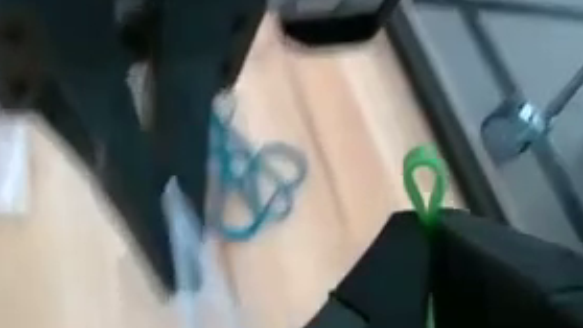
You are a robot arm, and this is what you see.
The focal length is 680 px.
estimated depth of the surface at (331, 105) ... 504mm
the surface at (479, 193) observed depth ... 481mm
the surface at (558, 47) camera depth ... 2000mm
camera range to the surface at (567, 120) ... 1784mm
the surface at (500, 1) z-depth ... 2053mm
